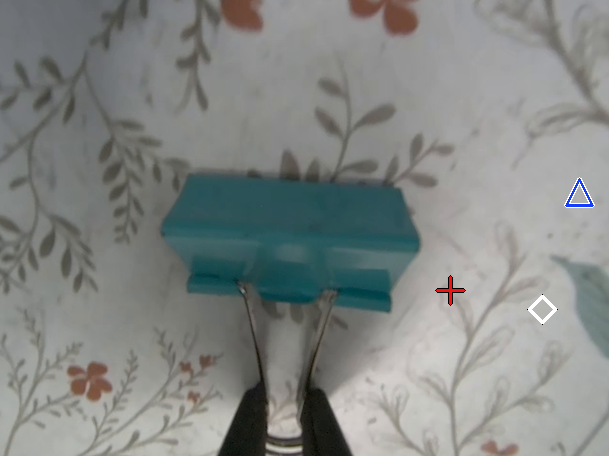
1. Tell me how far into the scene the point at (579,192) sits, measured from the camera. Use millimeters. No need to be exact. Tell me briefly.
The estimated depth of the point at (579,192) from the camera is 79 millimeters.
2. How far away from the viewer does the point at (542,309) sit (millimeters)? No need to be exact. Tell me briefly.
The point at (542,309) appears at a camera distance of 88 millimeters.
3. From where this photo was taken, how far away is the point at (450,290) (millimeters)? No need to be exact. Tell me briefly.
The point at (450,290) appears at a camera distance of 87 millimeters.
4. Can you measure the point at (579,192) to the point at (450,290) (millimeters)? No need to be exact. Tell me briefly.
The 3D distance between the point at (579,192) and the point at (450,290) comes to 36 millimeters.
